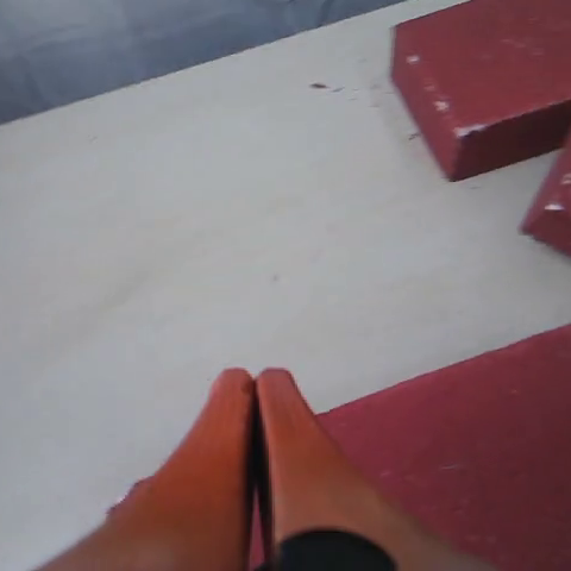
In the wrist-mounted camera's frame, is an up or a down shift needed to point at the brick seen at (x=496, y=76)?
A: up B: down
A
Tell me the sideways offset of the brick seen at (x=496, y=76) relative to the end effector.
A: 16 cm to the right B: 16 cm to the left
A
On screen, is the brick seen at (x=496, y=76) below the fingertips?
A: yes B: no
B
